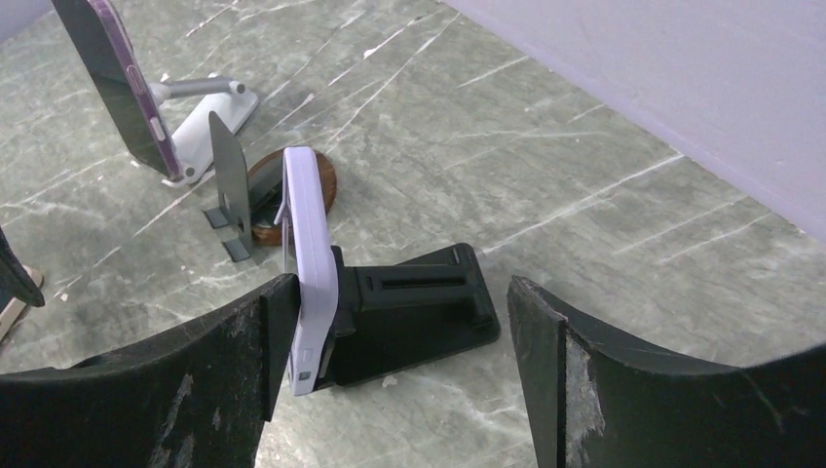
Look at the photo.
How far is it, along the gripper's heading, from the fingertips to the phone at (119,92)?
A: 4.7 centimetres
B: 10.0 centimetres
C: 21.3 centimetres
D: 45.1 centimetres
C
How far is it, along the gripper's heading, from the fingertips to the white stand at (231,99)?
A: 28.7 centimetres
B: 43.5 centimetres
A
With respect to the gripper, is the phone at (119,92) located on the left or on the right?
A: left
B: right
A
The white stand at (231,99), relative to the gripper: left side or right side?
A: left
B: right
A
